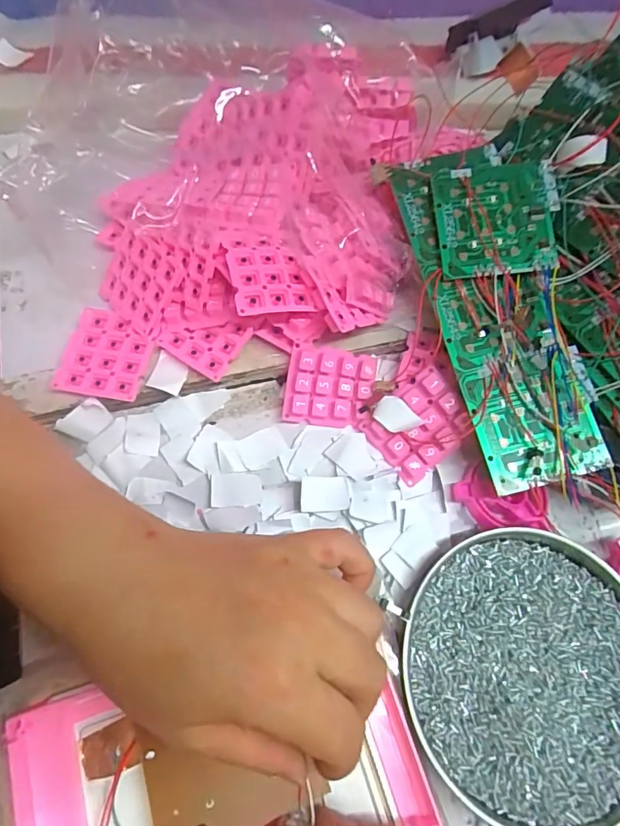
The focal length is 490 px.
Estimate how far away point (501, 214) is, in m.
0.303
